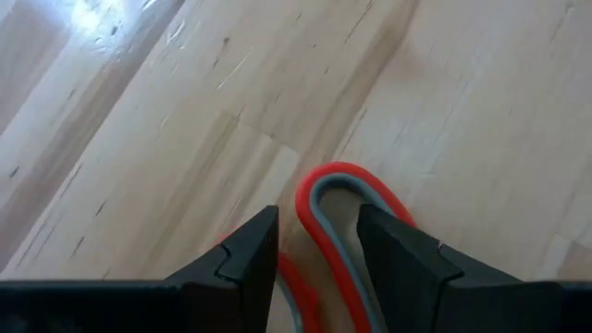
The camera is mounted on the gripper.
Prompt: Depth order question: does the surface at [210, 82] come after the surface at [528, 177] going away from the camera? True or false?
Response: True.

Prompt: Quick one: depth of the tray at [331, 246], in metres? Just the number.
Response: Not in the image.

